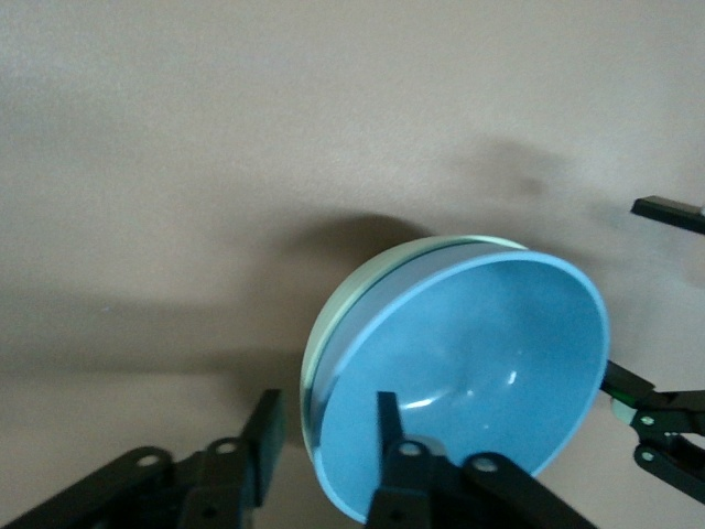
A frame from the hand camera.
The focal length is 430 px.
Can you tell me whether the green bowl @ (x=321, y=327) or the spot at pixel (x=391, y=240) is closer to the camera? Answer in a sentence.
Answer:
The green bowl @ (x=321, y=327) is in front.
how far away is the spot at pixel (x=639, y=226) from the camera in this shot
Tell me briefly.
Answer:
Looks like 27.1 cm.
Distance of the spot at pixel (x=248, y=223) from the lens? Answer in a sentence.
Answer:
It's 18.9 cm away.
The spot at pixel (x=419, y=464) and the spot at pixel (x=15, y=217): which one is nearer to the camera? Answer in a sentence.
Answer:
The spot at pixel (x=419, y=464) is the nearer one.
The spot at pixel (x=158, y=308): less than 30 cm from camera? Return a boolean.
Answer:
True
What's the distance to the spot at pixel (x=532, y=424) from the camera position? Tell me briefly.
Answer:
Roughly 21.0 cm from the viewpoint.
Distance of the spot at pixel (x=639, y=226) relative to the green bowl @ (x=321, y=327)? Answer in a sentence.
Answer:
It's about 22.7 cm.
